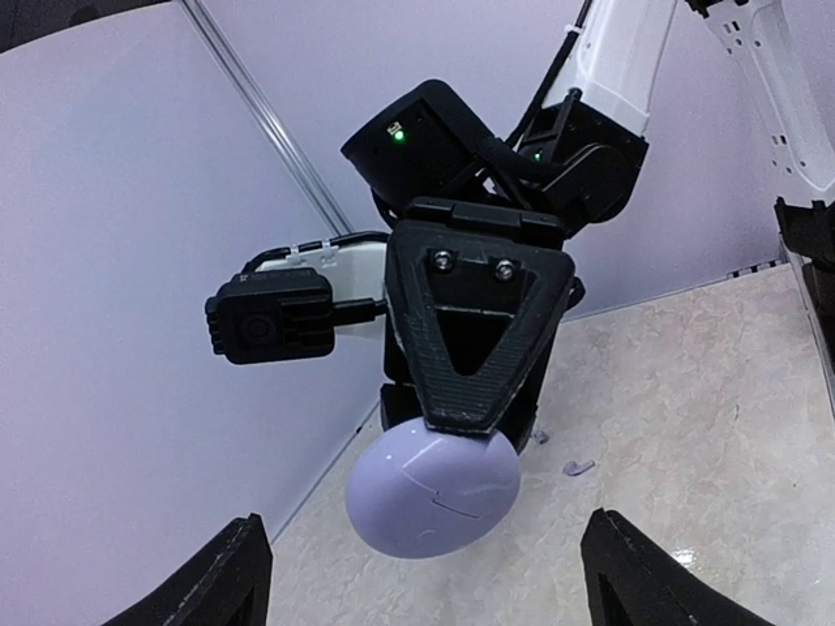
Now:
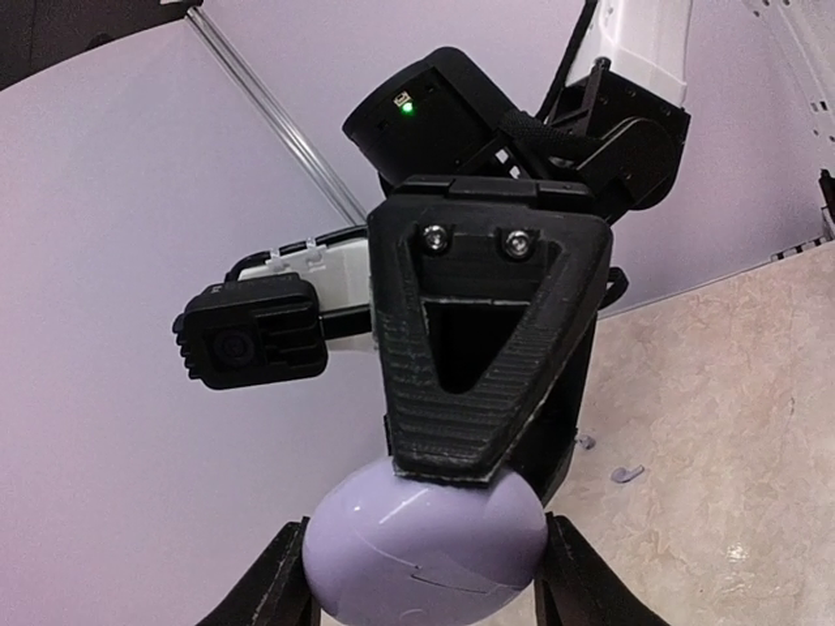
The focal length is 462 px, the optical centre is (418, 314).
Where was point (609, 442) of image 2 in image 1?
[562, 438]
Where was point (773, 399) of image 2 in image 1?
[718, 405]
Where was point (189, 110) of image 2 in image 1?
[174, 91]
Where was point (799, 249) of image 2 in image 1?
[754, 269]
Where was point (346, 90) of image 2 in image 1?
[329, 84]
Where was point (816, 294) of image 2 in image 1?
[766, 311]
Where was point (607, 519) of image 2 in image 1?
[558, 509]
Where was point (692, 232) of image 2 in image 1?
[652, 246]
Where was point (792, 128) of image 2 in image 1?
[756, 155]
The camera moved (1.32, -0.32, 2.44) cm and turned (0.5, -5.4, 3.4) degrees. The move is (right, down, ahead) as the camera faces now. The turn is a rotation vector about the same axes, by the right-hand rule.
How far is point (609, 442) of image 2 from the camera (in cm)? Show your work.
Same point in image 1: (562, 438)
Lens distortion: too large to triangulate
Depth ≈ 45.0 cm
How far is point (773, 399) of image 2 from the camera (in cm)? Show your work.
Same point in image 1: (718, 405)
Lens distortion: too large to triangulate
Depth ≈ 33.2 cm
